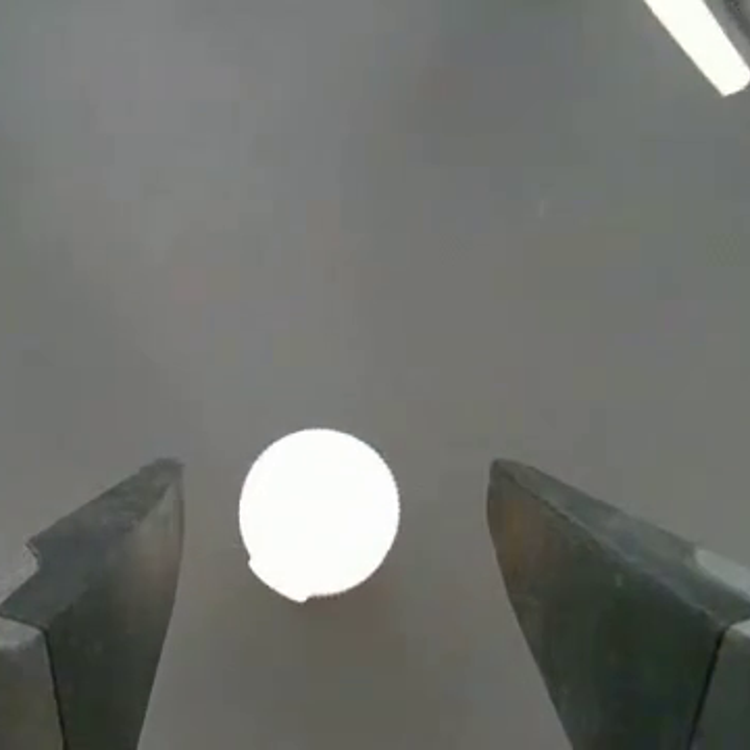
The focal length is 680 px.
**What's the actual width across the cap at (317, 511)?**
2.8 centimetres

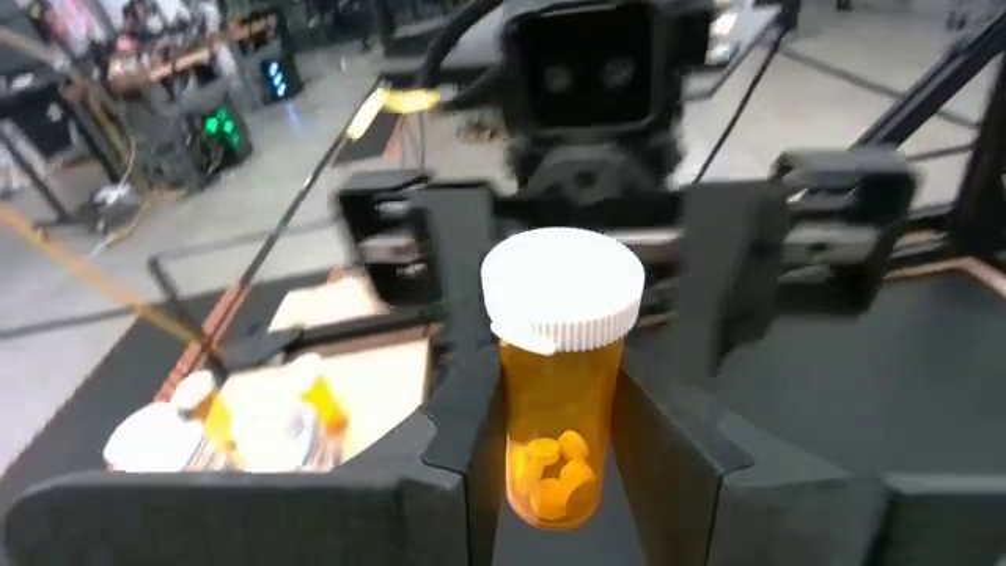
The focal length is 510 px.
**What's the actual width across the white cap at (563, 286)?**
2.5 centimetres

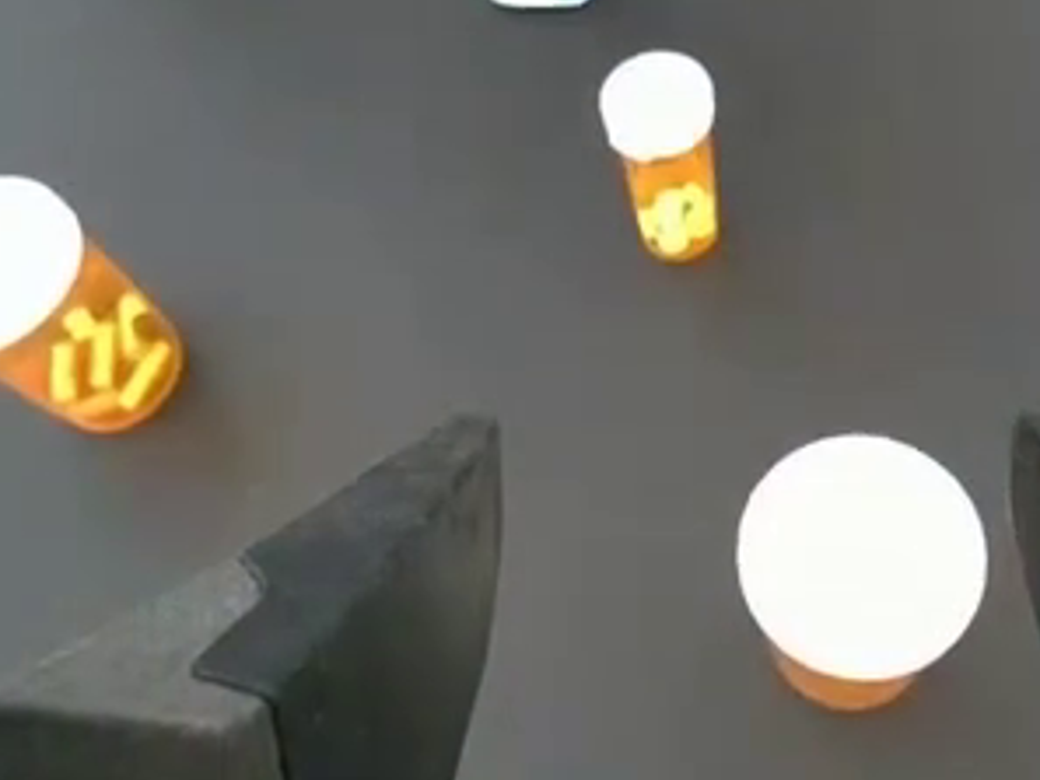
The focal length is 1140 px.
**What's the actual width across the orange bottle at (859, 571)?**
4.4 centimetres

